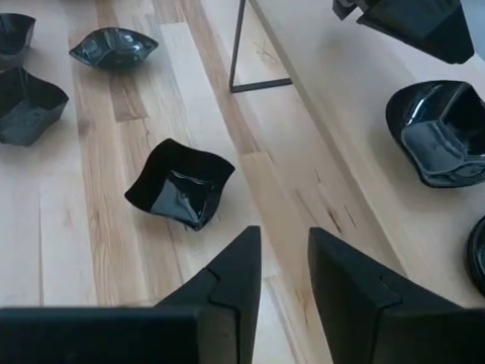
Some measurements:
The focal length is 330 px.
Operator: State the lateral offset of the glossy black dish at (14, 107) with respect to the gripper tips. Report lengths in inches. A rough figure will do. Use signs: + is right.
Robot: -11
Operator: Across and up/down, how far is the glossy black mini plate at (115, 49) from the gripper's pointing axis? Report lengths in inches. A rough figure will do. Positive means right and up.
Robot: (-8, 3)
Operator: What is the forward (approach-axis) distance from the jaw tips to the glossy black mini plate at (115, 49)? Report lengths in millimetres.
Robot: 367
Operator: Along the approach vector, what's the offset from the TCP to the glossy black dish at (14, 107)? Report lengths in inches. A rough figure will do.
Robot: 11
